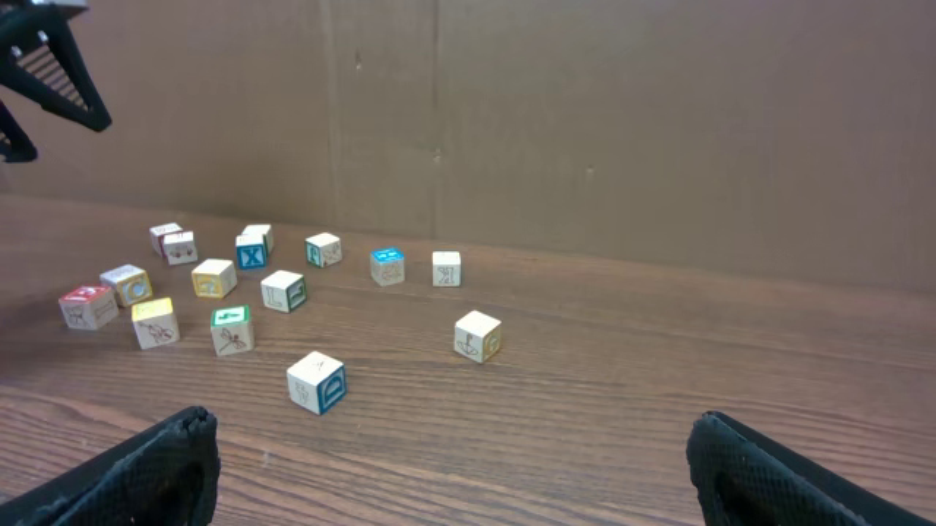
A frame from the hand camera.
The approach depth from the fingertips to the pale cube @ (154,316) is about 277 millimeters.
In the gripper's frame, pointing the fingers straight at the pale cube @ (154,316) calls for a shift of 269 millimeters left and 141 millimeters down.
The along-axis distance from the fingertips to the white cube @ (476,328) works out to 274 millimeters.
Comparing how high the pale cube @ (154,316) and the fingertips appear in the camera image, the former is higher.
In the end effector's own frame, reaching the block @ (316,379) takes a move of 107 millimeters left, 148 millimeters down and 202 millimeters forward.
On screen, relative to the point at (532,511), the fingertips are higher.
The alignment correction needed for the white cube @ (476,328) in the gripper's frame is 9 millimeters right and 149 millimeters down.
